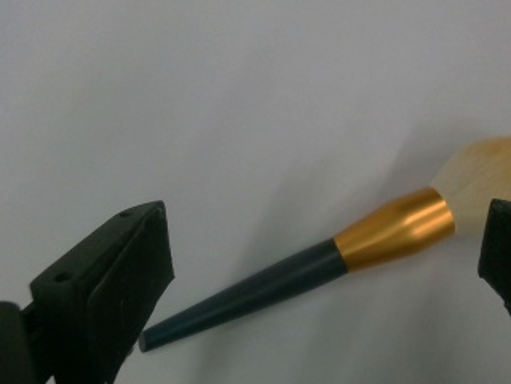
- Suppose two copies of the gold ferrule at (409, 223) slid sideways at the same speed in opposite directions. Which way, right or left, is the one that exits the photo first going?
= right
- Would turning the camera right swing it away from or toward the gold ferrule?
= toward
